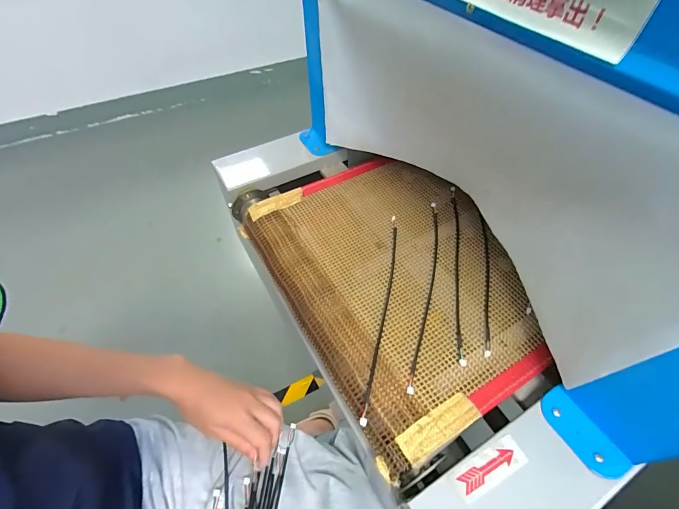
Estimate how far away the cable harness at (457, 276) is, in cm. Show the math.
Opposite edges: (452, 186), (461, 367)
Physical span ≈ 23.8 cm
Span in pixels = sqrt((461 - 452)^2 + (367 - 186)^2) = 181 px
Focal length ≈ 350 px
Distance from the camera = focal length * physical span / span in pixels = 350 * 23.8 / 181 = 46.0 cm
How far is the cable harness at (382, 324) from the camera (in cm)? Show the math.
Opposite edges: (396, 218), (363, 428)
Physical span ≈ 25.4 cm
Span in pixels = sqrt((396 - 363)^2 + (428 - 218)^2) = 213 px
Distance from the camera = focal length * physical span / span in pixels = 350 * 25.4 / 213 = 41.7 cm
